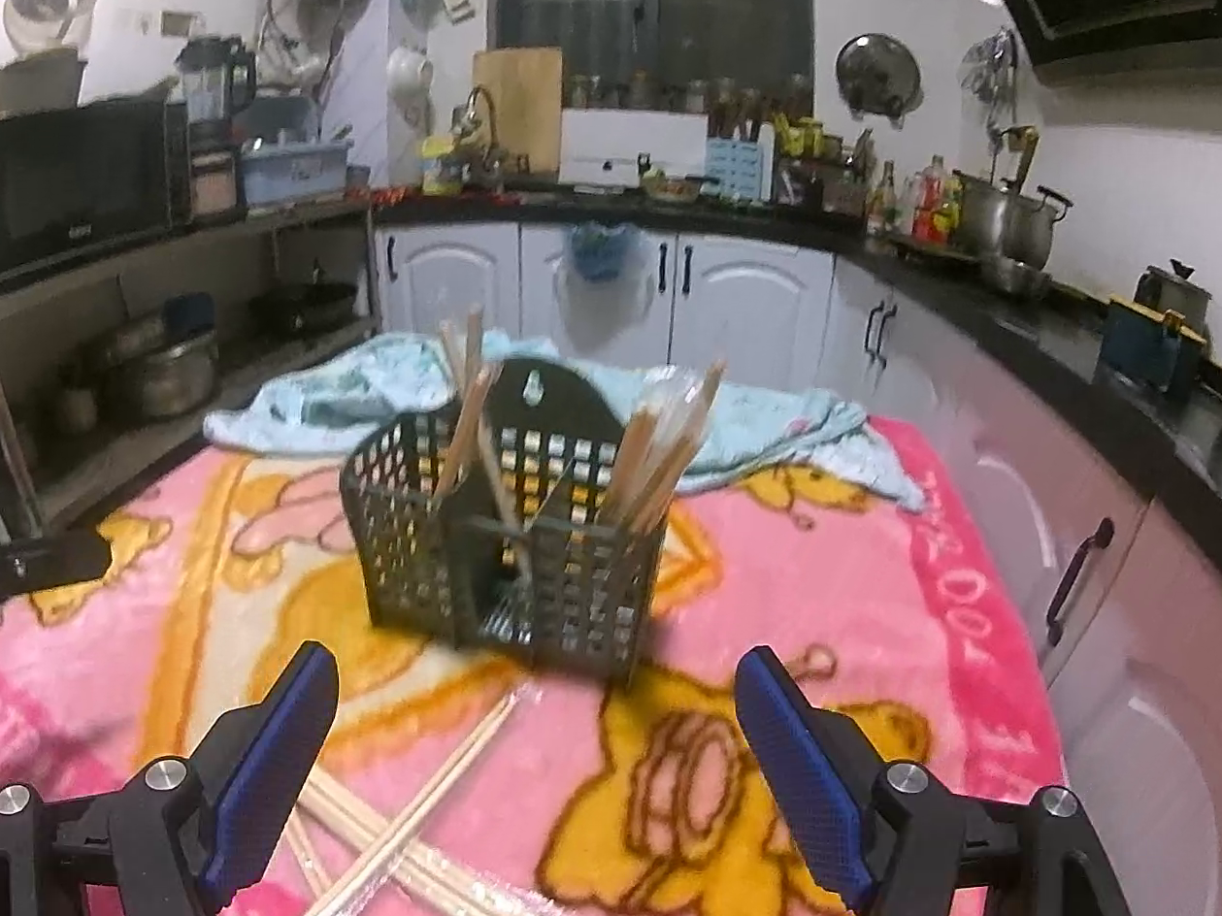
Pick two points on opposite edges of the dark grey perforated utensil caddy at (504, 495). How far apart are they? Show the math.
Physical size ≈ 17.1 cm
Endpoints: (476, 646), (530, 359)
Size in pixels = √((530 - 476)² + (646 - 359)²) = 292 px
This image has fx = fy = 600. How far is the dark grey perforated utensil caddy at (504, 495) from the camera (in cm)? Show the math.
Depth = focal length × physical size / size in pixels = 600 × 17.1 / 292 = 35.1 cm
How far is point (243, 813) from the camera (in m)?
0.07
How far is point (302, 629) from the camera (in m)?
0.36
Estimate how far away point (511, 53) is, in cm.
162.3
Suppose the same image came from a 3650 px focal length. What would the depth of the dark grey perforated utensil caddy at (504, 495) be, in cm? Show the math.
Depth = focal length × physical size / size in pixels = 3650 × 17.1 / 292 = 213.8 cm
